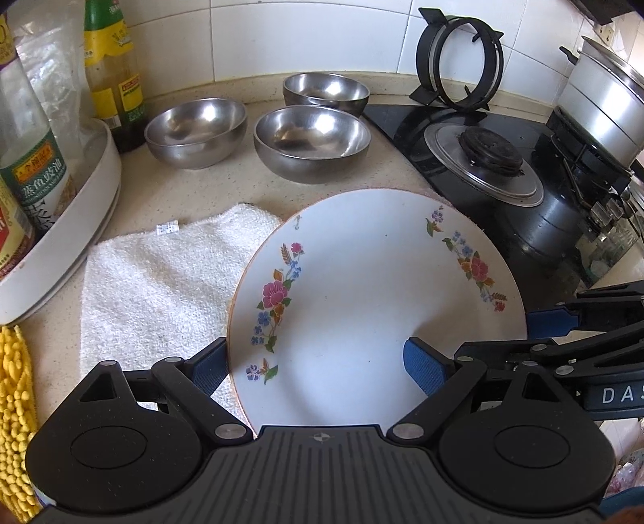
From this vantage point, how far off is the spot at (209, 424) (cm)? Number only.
6.1

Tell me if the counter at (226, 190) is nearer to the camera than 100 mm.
No

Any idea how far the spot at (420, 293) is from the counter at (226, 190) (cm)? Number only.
21.7

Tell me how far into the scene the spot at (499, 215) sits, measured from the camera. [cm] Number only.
29.6

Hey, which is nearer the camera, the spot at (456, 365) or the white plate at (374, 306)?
spot at (456, 365)

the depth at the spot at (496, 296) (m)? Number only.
0.154

